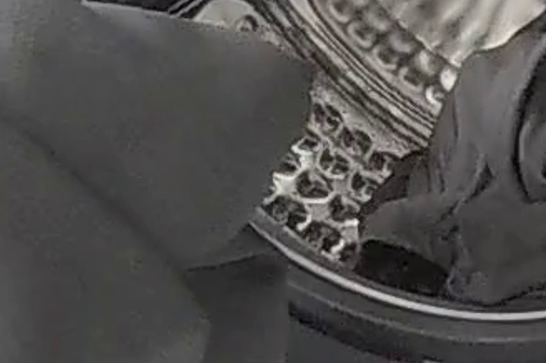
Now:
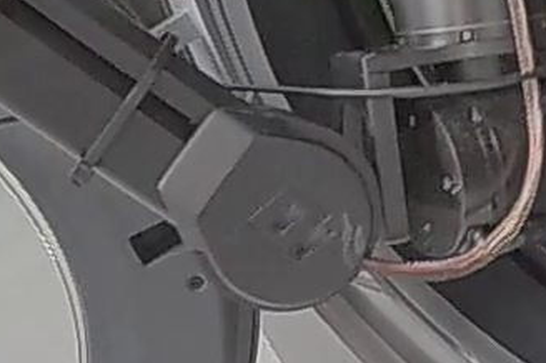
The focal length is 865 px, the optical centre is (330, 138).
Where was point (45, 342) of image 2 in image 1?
out of view
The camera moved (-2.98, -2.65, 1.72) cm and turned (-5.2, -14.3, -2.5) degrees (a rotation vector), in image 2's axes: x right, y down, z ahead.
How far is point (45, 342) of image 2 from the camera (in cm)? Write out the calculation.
Match in image 1: out of view, so can't triangulate
Depth by eye ≈ 39.7 cm
